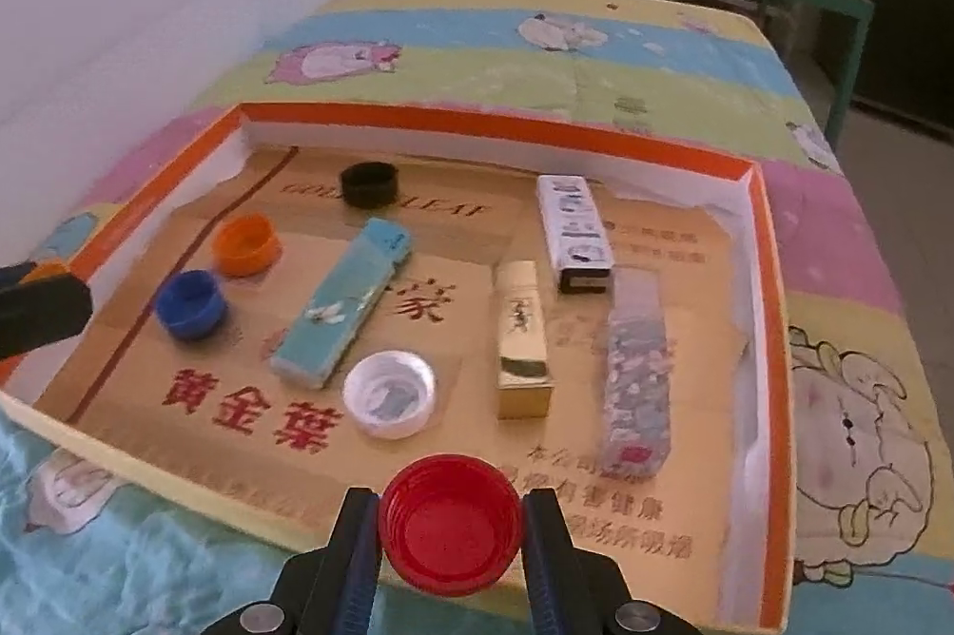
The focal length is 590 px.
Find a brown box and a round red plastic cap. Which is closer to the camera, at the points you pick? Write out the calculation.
Brown box: pixel (526, 382), depth ~ 19.0 cm
Round red plastic cap: pixel (453, 528), depth ~ 12.2 cm
Comparison: 12.2 < 19.0
Answer: round red plastic cap
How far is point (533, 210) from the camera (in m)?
0.280
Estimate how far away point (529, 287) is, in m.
0.216
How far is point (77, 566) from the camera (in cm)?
16.9
